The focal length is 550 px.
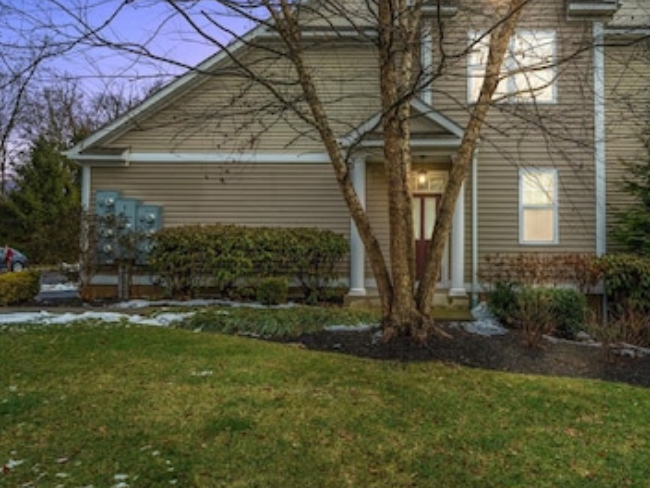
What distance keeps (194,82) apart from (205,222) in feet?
9.94

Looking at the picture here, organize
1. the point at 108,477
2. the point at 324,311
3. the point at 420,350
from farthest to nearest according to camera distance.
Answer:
the point at 324,311 → the point at 420,350 → the point at 108,477

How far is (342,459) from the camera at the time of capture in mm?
3647

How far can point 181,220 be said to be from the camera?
41.3ft

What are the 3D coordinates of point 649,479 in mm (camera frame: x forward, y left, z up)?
(3182, -2035, -1487)

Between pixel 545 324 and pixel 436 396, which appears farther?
pixel 545 324

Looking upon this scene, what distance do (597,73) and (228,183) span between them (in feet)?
26.9

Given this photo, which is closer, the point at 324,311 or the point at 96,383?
the point at 96,383

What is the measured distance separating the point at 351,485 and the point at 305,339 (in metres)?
4.18

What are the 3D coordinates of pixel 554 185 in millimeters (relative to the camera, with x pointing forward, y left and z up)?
(10901, -4882, 1230)

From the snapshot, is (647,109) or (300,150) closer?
(647,109)

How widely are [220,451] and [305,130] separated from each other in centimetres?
904

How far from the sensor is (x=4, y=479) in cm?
363

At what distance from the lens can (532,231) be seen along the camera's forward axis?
11069 millimetres

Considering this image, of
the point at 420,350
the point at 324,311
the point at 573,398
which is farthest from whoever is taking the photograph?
the point at 324,311

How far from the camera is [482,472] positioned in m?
3.35

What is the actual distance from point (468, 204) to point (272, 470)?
8.73 meters

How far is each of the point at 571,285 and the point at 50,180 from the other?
29715mm

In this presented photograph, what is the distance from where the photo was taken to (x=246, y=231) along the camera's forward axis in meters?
11.4

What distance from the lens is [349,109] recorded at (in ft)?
39.3

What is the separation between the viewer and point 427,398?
4.79 metres

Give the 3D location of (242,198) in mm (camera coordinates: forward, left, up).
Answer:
(12383, 1691, 997)

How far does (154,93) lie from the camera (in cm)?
1249
